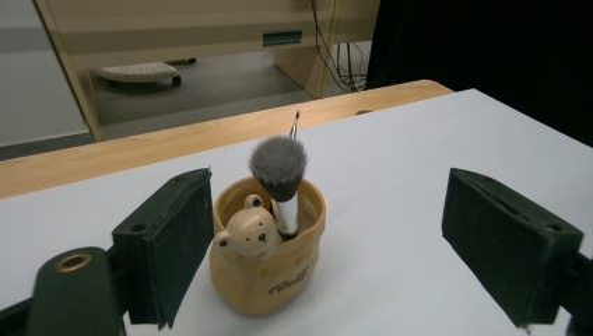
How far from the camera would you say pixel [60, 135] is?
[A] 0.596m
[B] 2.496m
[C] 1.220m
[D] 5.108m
[C]
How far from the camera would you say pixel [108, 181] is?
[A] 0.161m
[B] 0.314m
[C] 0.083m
[B]
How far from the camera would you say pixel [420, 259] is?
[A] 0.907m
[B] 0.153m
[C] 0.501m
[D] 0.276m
[D]
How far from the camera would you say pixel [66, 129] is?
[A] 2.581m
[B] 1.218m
[B]
